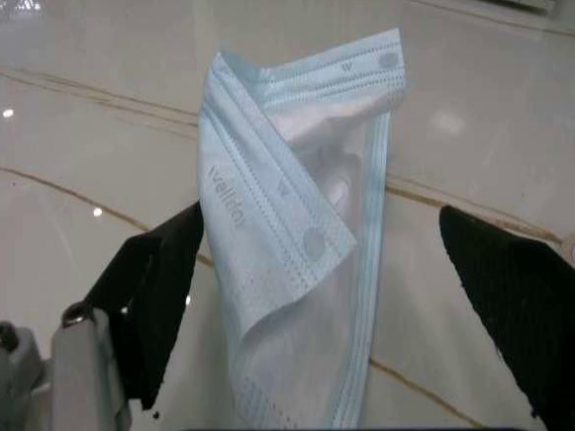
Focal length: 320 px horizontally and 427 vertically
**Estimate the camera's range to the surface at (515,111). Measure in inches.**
9.6 in

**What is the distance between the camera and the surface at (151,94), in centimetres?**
24.8 cm

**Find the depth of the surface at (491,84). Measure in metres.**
0.270 m

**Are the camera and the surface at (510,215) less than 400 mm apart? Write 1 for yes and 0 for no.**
1

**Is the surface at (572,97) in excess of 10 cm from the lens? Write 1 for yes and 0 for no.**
1

